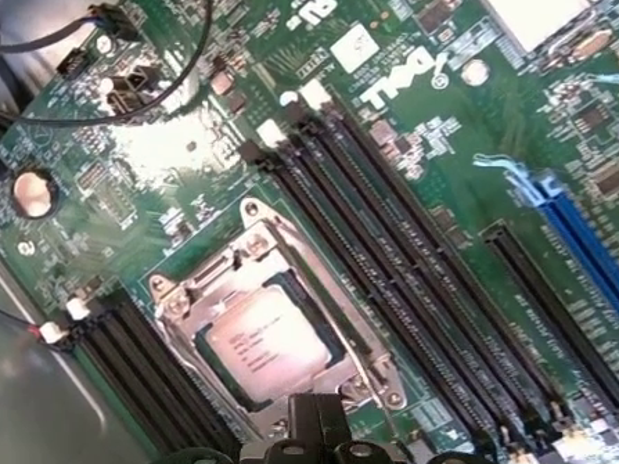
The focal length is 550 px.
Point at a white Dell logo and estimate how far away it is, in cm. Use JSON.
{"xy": [420, 61], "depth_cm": 18.5}
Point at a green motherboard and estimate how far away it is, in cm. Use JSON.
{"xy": [374, 20], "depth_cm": 18.6}
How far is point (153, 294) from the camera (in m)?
0.240
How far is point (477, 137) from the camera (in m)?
0.185
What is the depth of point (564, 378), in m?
0.195
